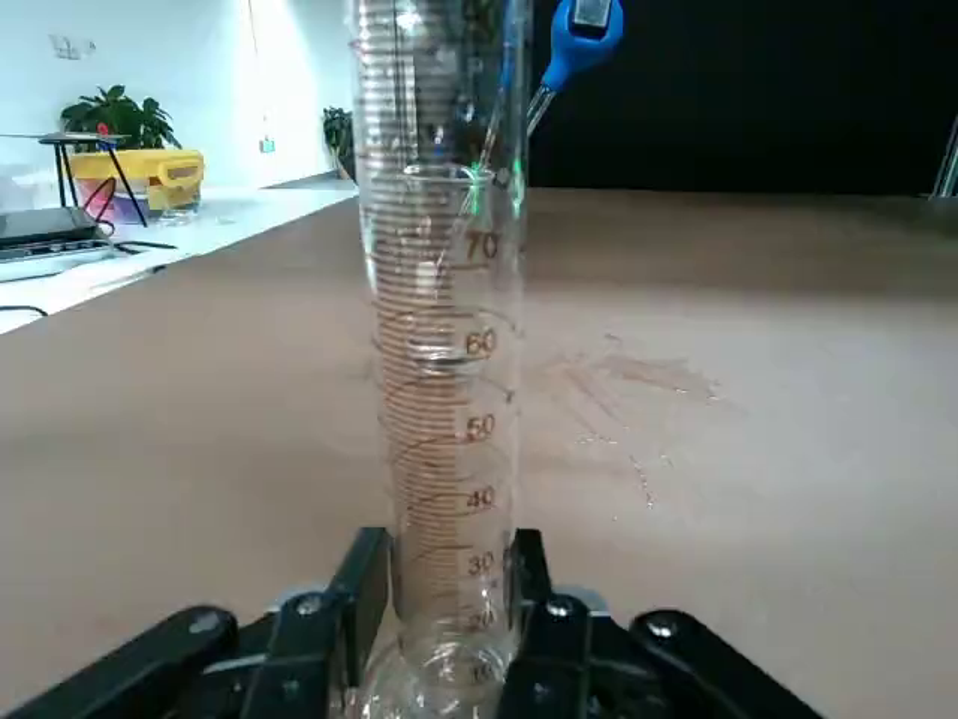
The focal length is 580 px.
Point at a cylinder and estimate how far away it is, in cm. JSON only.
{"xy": [440, 98], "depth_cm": 9.0}
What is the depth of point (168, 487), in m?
0.26
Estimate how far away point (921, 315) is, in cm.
47.3
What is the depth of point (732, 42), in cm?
109.3
